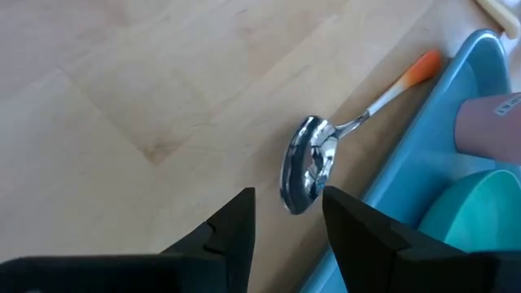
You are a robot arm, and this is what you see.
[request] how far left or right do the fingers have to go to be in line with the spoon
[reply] 0.008 meters right
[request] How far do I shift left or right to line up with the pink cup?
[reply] 0.184 meters right
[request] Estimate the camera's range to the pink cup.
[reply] 0.226 meters
